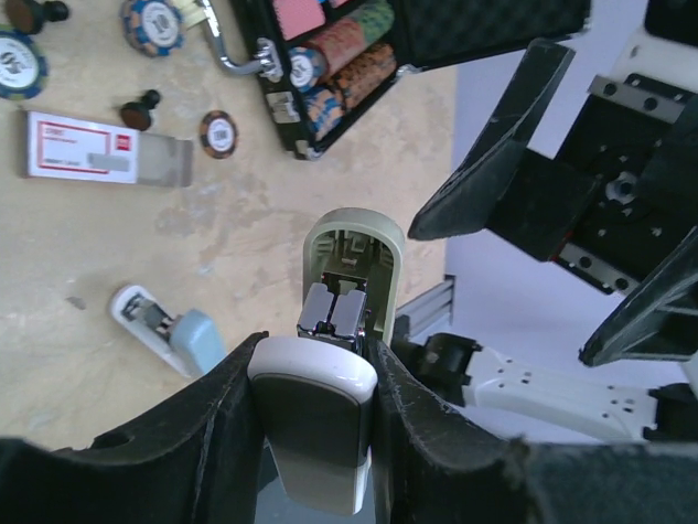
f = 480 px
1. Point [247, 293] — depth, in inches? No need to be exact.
About 18 in
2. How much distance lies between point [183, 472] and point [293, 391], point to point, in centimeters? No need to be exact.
About 4 cm
